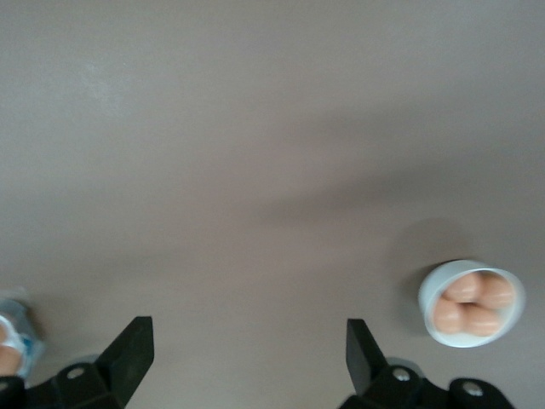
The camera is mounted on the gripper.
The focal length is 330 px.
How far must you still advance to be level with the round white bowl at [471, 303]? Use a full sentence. The approach-axis offset between the TCP and the round white bowl at [471, 303] is 251 mm.
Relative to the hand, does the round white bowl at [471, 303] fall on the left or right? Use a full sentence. In this image, the round white bowl at [471, 303] sits on the gripper's right.
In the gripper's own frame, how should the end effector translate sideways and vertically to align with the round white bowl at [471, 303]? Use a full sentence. Aligning the claw with the round white bowl at [471, 303] in the end effector's frame takes 270 mm to the right and 98 mm down.
